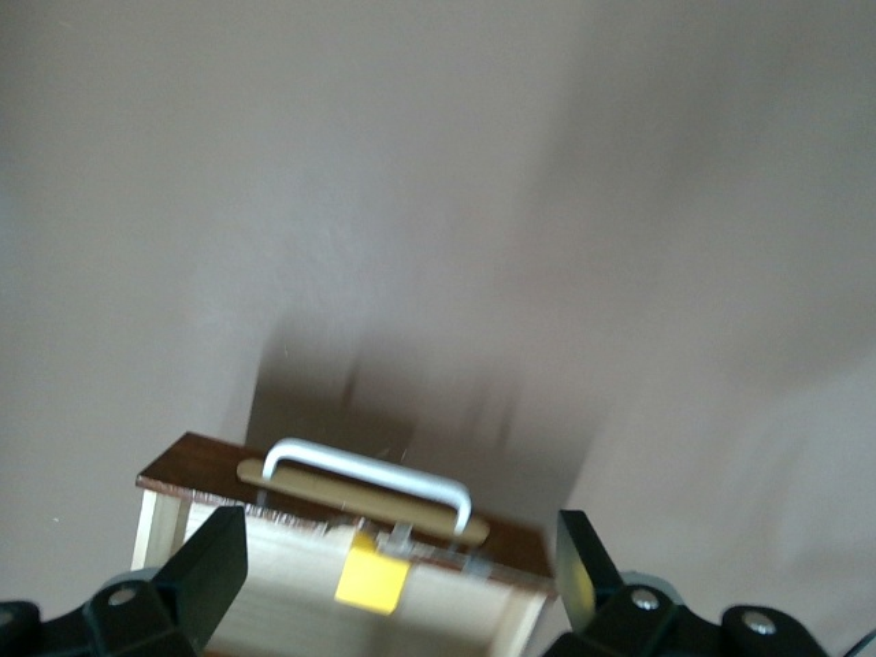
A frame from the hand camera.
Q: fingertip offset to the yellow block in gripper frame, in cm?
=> left: 4.1cm, down: 16.2cm, forward: 23.1cm
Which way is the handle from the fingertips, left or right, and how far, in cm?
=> right: 1.6cm
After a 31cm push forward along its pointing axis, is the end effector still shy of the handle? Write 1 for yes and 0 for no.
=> 0
